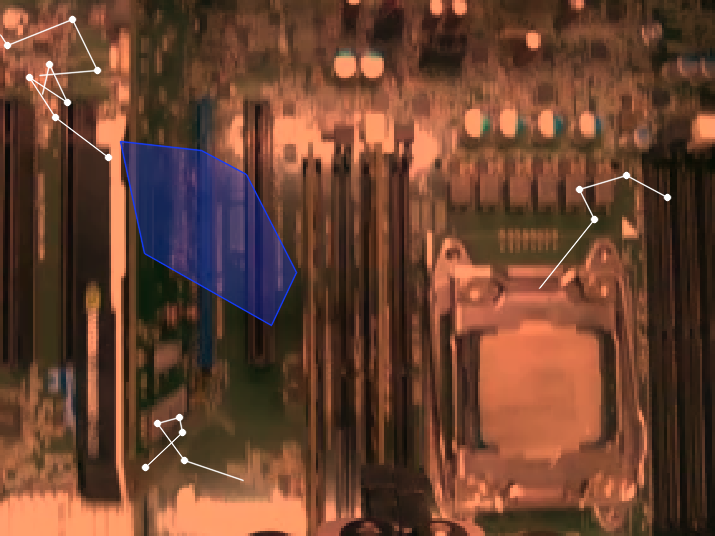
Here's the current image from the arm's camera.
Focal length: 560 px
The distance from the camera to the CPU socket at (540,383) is 7.6 in.
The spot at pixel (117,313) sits 4.9 in from the camera.
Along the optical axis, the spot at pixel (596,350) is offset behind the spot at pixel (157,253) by 2.2 in.
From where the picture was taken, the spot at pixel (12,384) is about 7.4 in away.
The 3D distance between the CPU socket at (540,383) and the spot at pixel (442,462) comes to 1.7 in.
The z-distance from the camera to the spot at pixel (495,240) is 7.9 in.
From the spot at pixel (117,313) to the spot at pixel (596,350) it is 6.1 in.
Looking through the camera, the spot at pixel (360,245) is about 7.7 in away.
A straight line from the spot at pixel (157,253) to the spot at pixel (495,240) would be 4.6 in long.
